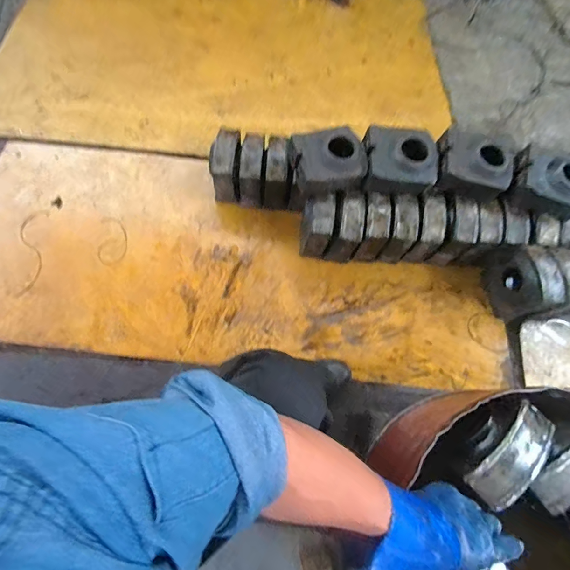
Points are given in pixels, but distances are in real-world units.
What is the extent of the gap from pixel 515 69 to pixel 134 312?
1794 mm

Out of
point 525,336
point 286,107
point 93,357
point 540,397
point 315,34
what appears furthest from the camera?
point 315,34

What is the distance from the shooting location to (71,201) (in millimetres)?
1125

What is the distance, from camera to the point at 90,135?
3.981 ft

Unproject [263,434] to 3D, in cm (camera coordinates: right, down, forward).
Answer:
(-1.8, 12.1, 28.7)

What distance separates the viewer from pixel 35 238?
42.05 inches

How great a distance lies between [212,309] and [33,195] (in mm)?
734

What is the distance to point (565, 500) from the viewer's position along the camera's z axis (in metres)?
0.54

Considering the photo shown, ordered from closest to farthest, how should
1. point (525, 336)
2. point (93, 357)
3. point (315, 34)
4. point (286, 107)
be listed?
point (93, 357) < point (525, 336) < point (286, 107) < point (315, 34)

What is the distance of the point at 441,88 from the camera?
1.40m

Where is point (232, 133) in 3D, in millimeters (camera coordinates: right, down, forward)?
(-158, -454, 1028)

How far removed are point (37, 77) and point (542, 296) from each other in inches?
72.31

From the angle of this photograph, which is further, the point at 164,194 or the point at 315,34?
the point at 315,34

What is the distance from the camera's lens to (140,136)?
122.9 cm

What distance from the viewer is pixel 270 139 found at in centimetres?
103.3

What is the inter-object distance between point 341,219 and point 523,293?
537mm

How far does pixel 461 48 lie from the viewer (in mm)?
1502

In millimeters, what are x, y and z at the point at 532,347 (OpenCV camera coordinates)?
(725, 183, 1064)

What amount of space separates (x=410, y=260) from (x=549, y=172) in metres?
0.41

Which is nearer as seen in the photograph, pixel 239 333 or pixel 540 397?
pixel 540 397

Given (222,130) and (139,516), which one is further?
(222,130)

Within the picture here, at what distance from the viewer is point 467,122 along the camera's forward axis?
4.408ft

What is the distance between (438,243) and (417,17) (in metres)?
1.28
